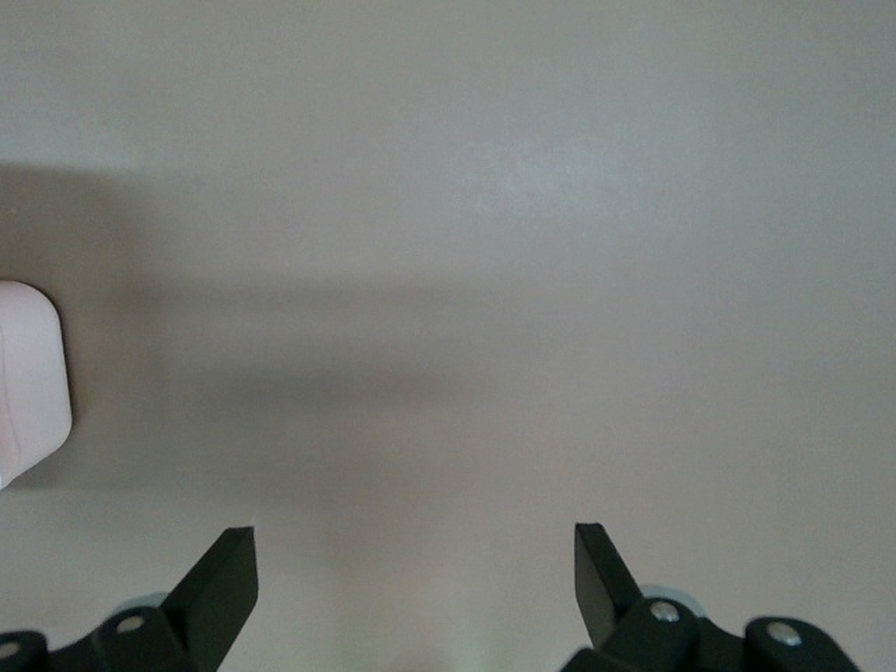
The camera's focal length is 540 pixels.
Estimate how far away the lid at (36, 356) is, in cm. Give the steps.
Real size ≈ 17.8 cm
Endpoints: (36, 290), (36, 464)
Apparent size = 464 - 290 = 174 px
Distance = focal length * real size / apparent size = 540 * 17.8 / 174 = 55.2 cm
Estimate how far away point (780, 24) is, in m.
0.505
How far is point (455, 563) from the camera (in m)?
0.633
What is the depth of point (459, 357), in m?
0.581
